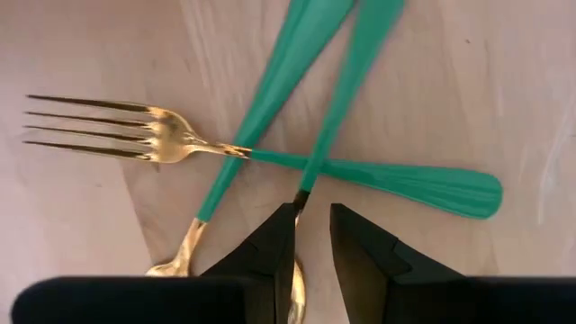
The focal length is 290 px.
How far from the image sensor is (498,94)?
0.348 feet

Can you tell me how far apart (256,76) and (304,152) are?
0.115 ft

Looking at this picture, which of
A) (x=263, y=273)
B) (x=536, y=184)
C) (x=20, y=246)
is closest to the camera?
(x=263, y=273)

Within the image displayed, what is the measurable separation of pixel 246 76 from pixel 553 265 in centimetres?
14.0

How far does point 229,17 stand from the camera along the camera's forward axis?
0.111m

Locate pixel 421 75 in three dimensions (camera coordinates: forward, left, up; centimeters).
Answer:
(10.8, -4.9, 3.3)

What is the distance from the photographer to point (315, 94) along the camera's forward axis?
0.112 metres

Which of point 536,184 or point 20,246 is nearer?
point 536,184

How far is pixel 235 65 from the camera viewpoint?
113 millimetres

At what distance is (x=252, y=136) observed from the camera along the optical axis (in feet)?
0.376

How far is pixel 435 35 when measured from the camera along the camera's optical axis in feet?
0.346

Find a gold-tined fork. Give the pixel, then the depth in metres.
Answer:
(172, 139), 0.119 metres

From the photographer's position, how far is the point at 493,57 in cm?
10.5

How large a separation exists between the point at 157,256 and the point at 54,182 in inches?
2.19

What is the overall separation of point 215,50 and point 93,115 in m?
0.059

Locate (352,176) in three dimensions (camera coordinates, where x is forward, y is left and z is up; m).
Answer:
(0.113, -0.024, -0.005)

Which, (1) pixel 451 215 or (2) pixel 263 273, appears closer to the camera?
(2) pixel 263 273

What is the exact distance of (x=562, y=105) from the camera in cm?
10.4
